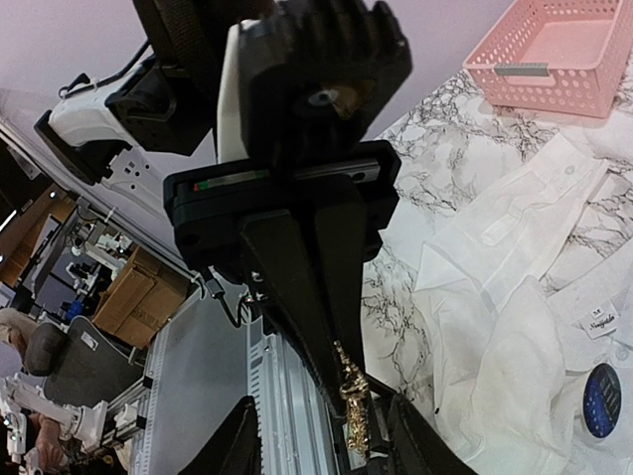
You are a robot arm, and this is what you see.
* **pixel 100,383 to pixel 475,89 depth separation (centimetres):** 75.1
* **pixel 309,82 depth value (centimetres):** 6.2
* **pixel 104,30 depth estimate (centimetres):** 45.3
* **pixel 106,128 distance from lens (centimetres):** 25.9
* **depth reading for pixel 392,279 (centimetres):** 40.1
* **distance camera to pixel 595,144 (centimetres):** 28.3
